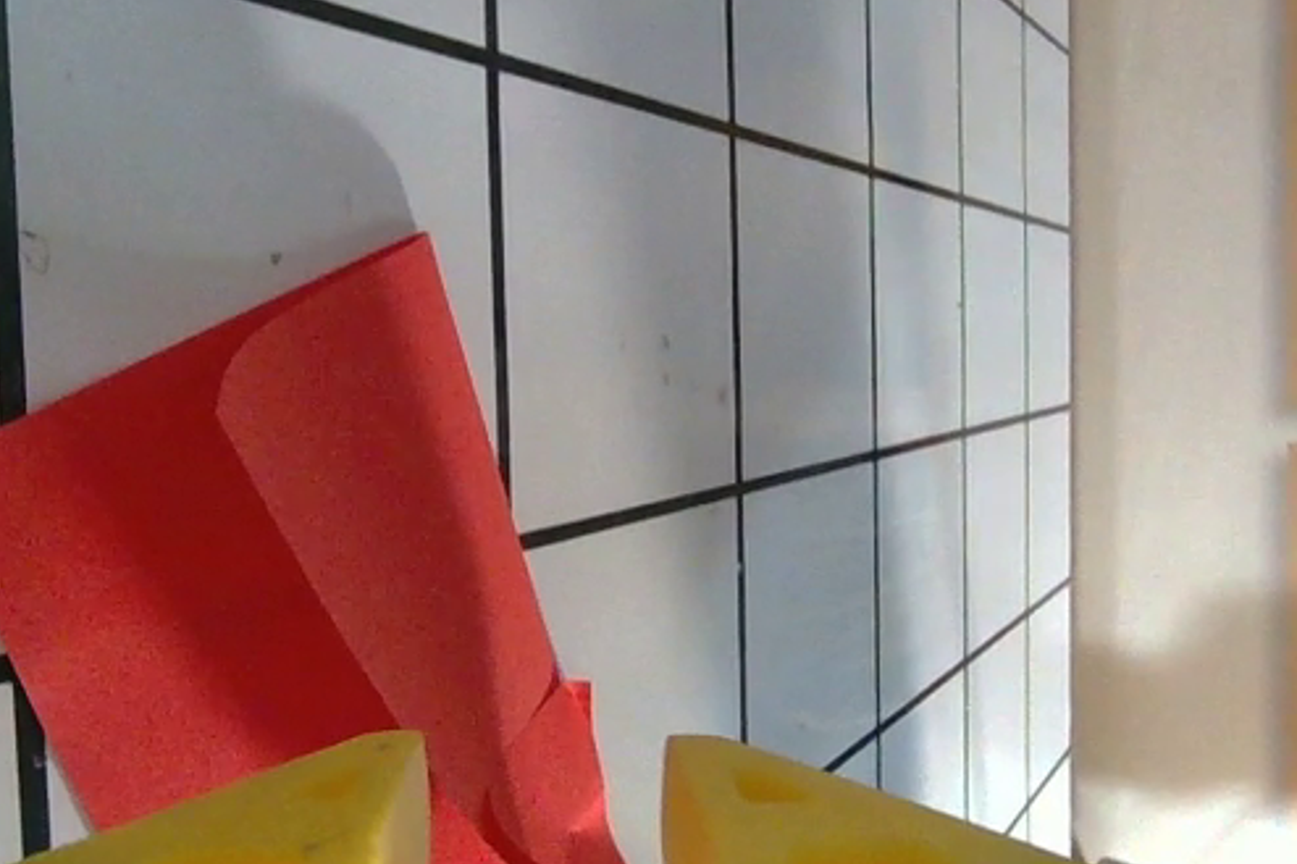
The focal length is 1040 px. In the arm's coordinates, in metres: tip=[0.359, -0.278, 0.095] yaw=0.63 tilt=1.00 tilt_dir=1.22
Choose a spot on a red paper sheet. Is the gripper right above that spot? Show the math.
Red paper sheet: pixel (242, 558)
Going straight down, the gripper lands at: (74, 658)
Offset right in the picture ≈ 0.027 m
Offset up in the picture ≈ 0.011 m
Picture right, in the arm's axes = (cos(yaw), sin(yaw)) = (cos(0.63), sin(0.63)) = (0.808, 0.589)
Picture up, in the arm's axes = (-sin(yaw), cos(yaw)) = (-0.589, 0.808)
Move = offset right × picture right + offset up × picture up = 0.027 × (0.808, 0.589) + 0.011 × (-0.589, 0.808) = (0.015, 0.025) m
Target = tip + move = (0.359, -0.278) + (0.015, 0.025) = (0.374, -0.253) m
Length of the move = √(0.015² + 0.025²) = 0.029 m
Lined up (within 0.02 m)? 0.029 ≥ 0.02, so no
